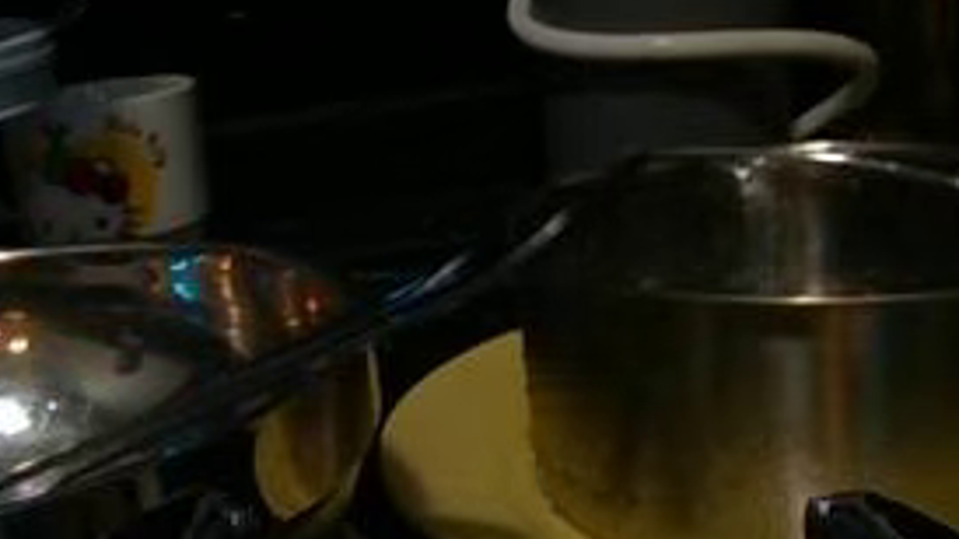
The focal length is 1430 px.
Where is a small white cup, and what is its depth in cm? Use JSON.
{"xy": [110, 166], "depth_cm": 55.8}
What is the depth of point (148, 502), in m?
0.23
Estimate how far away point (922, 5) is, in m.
0.65
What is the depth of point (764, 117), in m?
0.60
